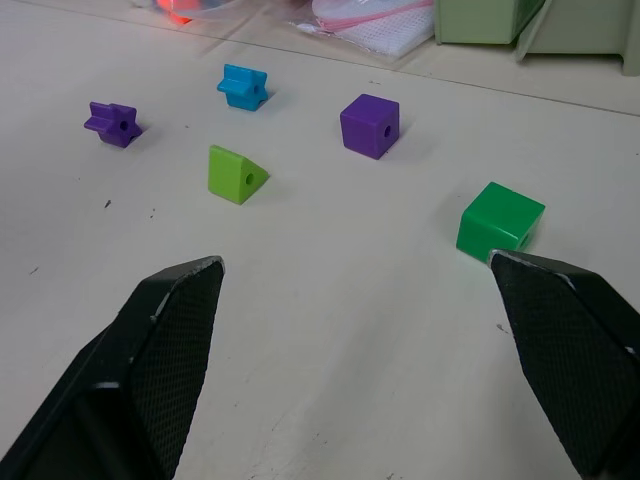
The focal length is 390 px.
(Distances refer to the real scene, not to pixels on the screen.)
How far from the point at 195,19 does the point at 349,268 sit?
438mm

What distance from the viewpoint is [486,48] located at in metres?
0.34

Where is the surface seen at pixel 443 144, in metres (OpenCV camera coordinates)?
(0.083, -0.062, 0.262)

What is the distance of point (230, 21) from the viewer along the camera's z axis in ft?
1.53

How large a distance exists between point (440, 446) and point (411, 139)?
19.3 cm

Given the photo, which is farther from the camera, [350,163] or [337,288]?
[350,163]

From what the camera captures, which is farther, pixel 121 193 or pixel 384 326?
pixel 121 193

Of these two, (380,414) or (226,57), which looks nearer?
(380,414)

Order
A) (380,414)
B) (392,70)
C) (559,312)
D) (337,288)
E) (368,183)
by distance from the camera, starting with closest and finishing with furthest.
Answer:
(559,312), (380,414), (337,288), (368,183), (392,70)

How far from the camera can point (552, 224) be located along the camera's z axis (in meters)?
0.20

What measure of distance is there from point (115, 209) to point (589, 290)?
0.28 meters

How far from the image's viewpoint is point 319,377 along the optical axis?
0.568ft

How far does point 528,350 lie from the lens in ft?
0.29

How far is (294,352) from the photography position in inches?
7.16

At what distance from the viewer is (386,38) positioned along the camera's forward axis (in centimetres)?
35.3

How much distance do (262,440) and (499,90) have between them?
0.28 metres

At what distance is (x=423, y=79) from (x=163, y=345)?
1.043 feet

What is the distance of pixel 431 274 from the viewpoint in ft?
0.65

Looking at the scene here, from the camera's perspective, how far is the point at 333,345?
0.595ft

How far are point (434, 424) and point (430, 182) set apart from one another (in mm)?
140

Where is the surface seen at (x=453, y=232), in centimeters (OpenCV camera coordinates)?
(7.2, -0.3, 21.2)

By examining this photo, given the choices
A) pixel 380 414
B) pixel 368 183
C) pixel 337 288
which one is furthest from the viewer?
pixel 368 183

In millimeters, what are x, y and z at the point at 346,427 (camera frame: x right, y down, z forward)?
(11, 77, 158)
